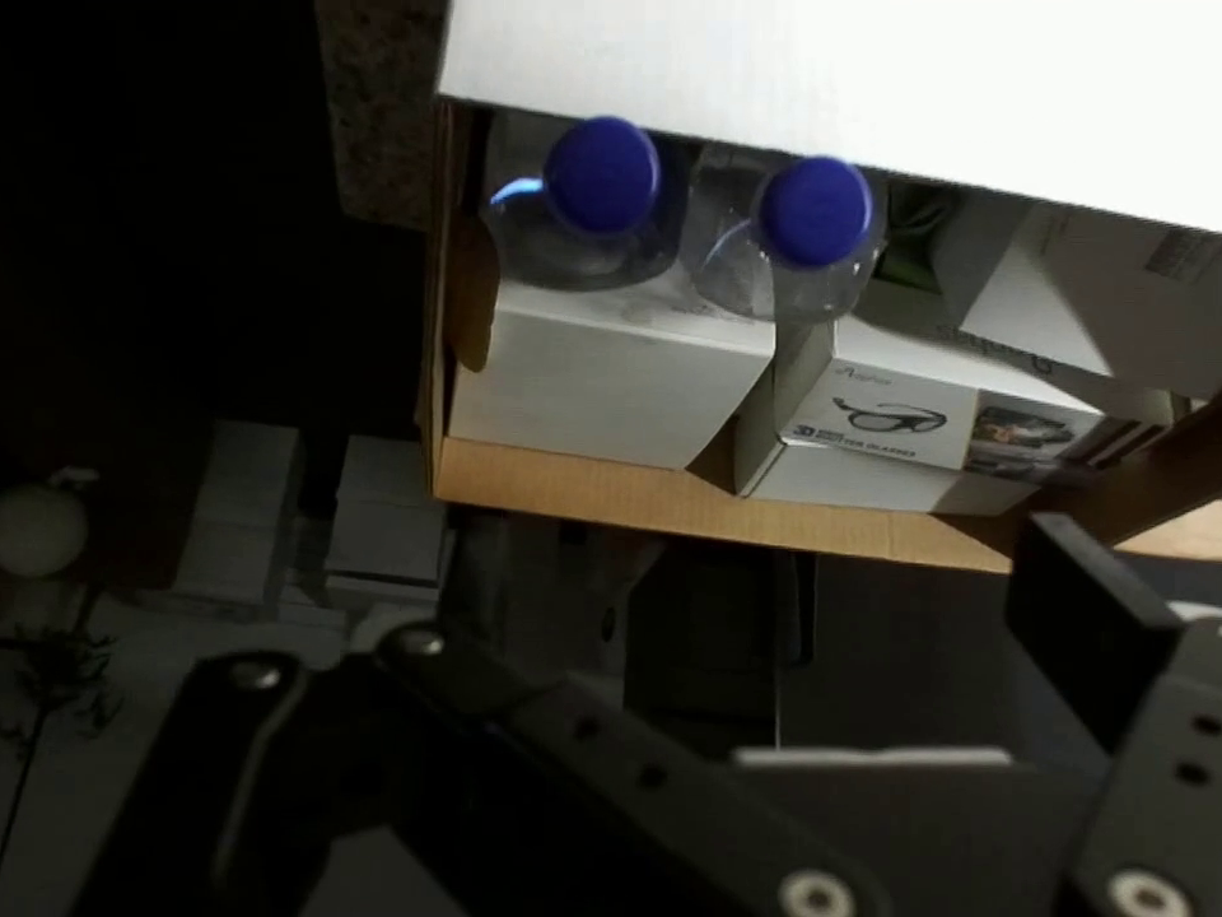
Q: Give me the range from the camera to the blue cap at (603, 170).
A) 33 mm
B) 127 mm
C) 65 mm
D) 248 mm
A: D
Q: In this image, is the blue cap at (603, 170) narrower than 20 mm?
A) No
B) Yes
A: A
